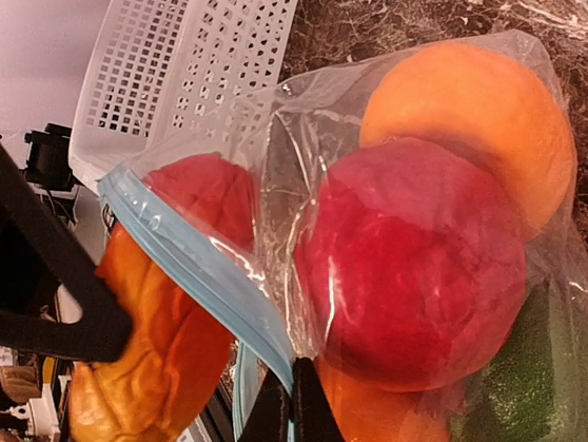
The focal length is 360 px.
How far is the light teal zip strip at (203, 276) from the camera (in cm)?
9.5
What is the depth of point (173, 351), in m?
0.092
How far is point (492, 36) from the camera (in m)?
0.160
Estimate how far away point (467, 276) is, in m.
0.097
